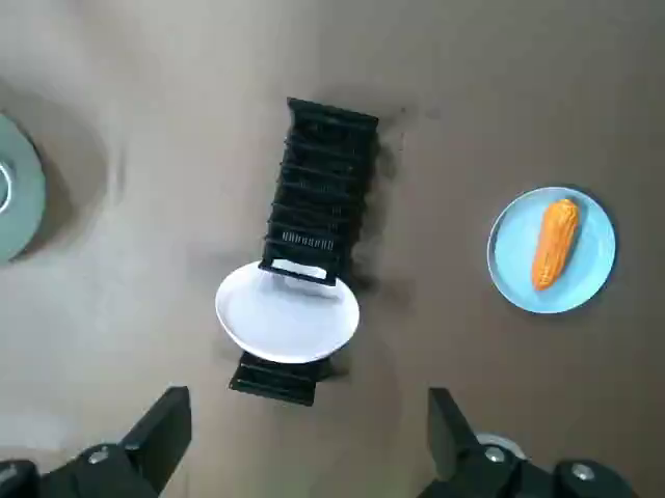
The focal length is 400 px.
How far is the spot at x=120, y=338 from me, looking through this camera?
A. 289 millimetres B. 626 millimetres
B
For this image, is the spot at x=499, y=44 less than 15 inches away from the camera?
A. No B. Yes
A
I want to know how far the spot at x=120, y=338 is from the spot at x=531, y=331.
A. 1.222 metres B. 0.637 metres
B
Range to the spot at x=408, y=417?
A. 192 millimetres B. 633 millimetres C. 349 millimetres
B
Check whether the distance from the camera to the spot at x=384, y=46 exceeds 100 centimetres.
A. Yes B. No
B
